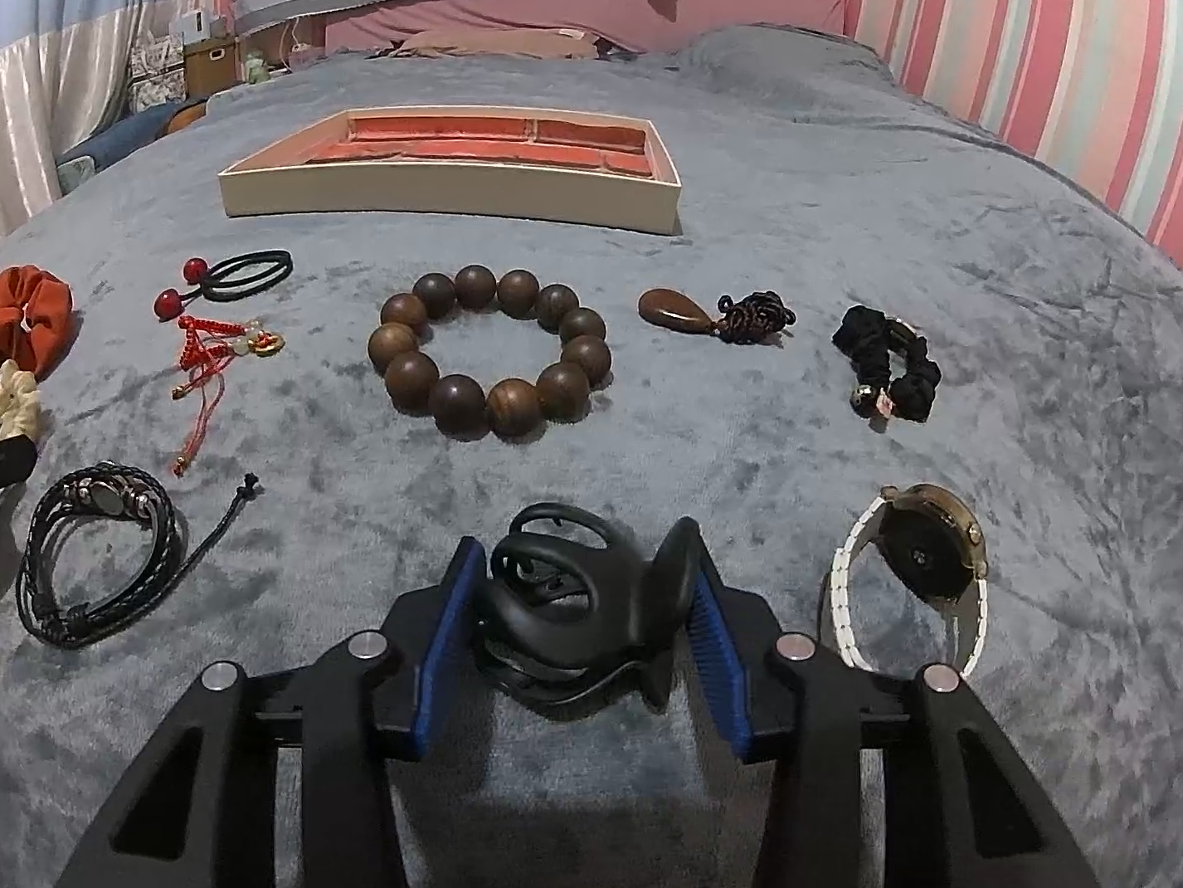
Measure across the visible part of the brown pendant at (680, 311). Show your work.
Real size ≈ 3.6 cm
Edges: (639, 301), (712, 320)
Apparent size = √((712 - 639)² + (320 - 301)²) = 75 px
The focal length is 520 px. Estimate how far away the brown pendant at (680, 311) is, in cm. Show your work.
Depth = focal length · real size / apparent size = 520 · 3.6 / 75 = 25.0 cm
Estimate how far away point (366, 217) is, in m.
0.292
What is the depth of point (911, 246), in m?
0.328
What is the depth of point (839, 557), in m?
0.139
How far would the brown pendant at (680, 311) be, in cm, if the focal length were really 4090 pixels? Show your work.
Depth = focal length · real size / apparent size = 4090 · 3.6 / 75 = 196.3 cm
